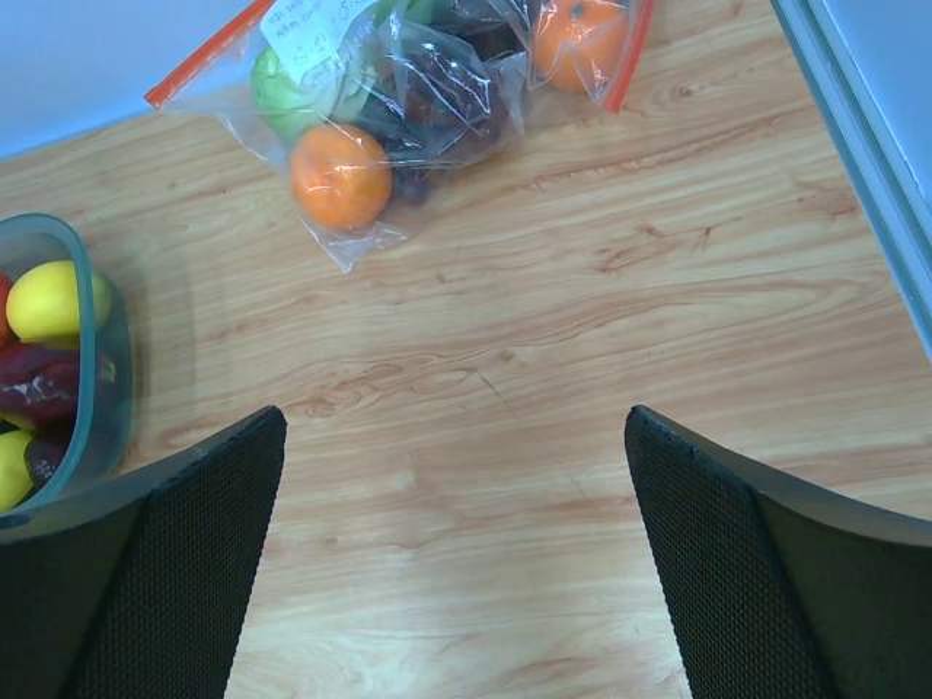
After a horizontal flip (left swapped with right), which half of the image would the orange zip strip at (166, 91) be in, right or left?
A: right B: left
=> A
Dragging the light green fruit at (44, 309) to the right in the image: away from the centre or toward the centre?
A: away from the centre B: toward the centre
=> B
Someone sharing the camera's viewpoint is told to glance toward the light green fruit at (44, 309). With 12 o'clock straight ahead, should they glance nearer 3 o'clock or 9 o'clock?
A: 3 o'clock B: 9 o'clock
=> B
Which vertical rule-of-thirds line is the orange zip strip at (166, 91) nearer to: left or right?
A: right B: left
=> B
